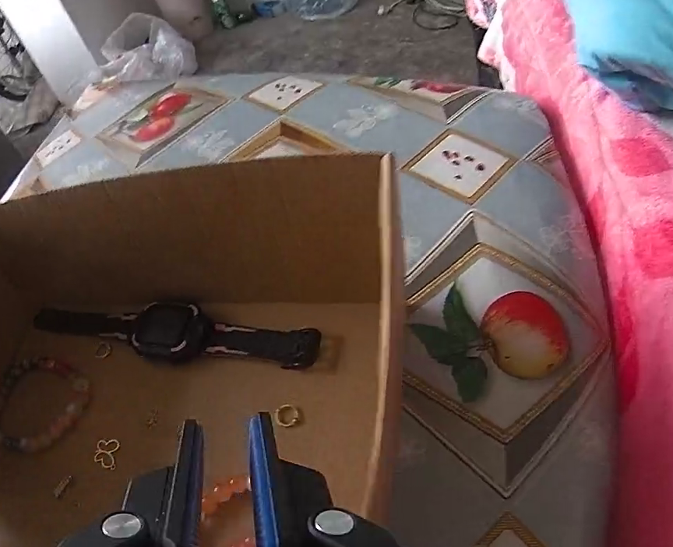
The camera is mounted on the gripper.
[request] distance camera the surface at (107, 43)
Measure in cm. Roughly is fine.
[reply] 153 centimetres.
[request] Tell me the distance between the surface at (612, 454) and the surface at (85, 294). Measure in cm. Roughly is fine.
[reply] 36 centimetres.
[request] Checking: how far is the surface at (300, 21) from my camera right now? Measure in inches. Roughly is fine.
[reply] 69 inches.
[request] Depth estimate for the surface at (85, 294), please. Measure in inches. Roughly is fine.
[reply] 13 inches.
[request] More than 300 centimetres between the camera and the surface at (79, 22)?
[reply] Nope.
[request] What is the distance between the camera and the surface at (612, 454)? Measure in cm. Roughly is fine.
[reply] 22 centimetres.
